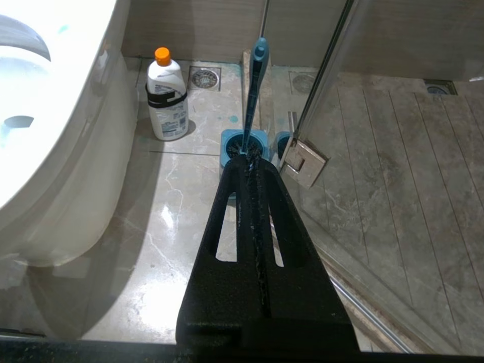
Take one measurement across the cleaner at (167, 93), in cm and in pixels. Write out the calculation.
True span ≈ 8.6 cm
Endpoints: (147, 96), (186, 91)
Apparent span = sqrt((186 - 147)^2 + (96 - 91)^2) = 39 px
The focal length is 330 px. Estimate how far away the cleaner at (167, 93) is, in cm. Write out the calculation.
Depth = focal length * true span / apparent span = 330 * 8.6 / 39 = 72.8 cm
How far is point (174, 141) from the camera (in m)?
0.849
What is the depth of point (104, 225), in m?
0.746
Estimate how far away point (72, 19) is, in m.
0.509
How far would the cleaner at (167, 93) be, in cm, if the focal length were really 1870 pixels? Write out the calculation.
Depth = focal length * true span / apparent span = 1870 * 8.6 / 39 = 412.4 cm
